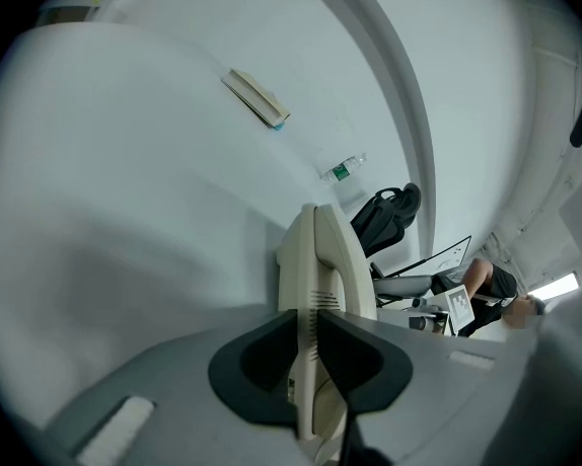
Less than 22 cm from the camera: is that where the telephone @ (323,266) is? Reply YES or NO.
YES

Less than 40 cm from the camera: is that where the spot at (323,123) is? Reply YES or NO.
NO

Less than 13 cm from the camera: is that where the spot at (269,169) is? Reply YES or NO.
NO

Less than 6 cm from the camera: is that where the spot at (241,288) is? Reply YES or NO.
NO

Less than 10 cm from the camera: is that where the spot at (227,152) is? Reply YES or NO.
NO

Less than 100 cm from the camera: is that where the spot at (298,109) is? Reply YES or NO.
YES

